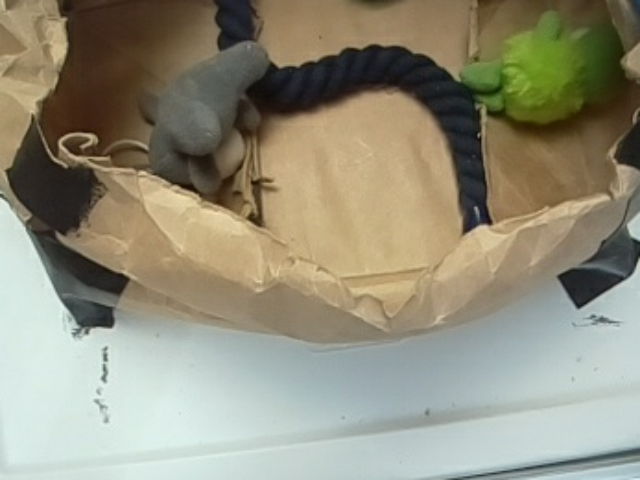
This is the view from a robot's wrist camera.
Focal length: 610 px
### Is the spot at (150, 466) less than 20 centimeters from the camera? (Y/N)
N

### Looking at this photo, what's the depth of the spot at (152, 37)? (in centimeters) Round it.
32 centimeters

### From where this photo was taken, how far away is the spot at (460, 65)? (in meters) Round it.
0.31 meters

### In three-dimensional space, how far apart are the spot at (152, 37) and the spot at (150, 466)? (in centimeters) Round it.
21 centimeters

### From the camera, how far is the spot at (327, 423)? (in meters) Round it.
0.28 meters

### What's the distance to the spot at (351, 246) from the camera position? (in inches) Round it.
11 inches

